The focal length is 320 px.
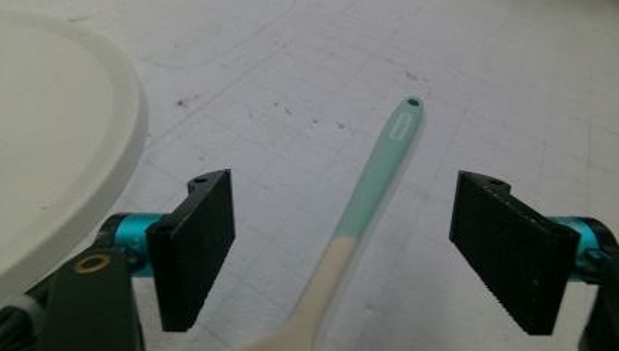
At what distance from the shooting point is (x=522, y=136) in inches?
7.45

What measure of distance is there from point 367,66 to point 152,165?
14.9 centimetres

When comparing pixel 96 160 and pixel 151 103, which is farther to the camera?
pixel 151 103

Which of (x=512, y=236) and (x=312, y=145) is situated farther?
(x=312, y=145)

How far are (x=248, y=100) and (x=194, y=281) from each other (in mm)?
130

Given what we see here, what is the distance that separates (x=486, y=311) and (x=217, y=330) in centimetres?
10.0

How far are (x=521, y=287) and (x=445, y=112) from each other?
14.4cm

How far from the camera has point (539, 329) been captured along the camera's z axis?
0.068 m

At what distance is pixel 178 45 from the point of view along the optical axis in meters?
0.214

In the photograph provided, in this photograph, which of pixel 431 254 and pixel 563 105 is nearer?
pixel 431 254

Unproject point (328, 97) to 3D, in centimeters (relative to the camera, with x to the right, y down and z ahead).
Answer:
(1.2, -4.6, 19.4)

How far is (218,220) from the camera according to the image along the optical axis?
0.292 ft

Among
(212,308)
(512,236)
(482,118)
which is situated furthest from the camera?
(482,118)

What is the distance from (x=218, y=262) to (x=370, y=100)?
143 millimetres

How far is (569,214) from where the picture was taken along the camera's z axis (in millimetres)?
156

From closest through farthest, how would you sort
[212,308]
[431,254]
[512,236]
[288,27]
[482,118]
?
[512,236] → [212,308] → [431,254] → [482,118] → [288,27]

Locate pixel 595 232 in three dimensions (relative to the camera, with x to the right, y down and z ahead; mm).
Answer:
(63, 12, 70)

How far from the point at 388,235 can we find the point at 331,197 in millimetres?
30

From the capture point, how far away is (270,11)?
0.256 meters

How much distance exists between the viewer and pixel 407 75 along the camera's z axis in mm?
218

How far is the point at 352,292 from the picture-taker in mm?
122

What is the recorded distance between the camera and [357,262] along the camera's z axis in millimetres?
130

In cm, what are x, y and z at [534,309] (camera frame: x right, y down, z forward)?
(4.8, 2.9, 6.8)
